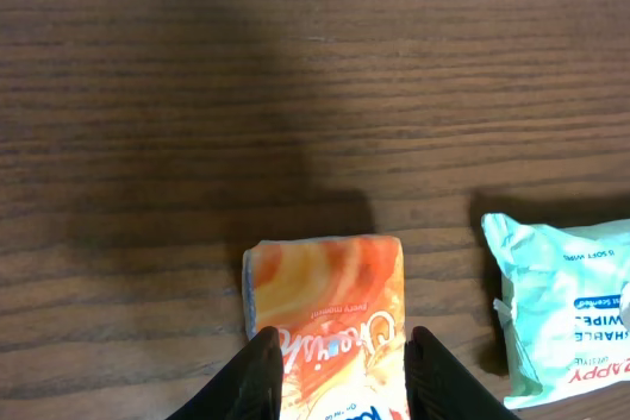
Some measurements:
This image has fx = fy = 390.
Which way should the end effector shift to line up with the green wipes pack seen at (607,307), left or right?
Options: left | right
right
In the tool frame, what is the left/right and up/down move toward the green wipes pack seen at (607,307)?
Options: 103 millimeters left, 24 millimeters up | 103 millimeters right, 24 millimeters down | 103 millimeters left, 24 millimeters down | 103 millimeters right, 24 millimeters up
103 millimeters right, 24 millimeters down
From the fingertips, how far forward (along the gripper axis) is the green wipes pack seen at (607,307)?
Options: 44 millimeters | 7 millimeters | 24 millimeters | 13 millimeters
44 millimeters
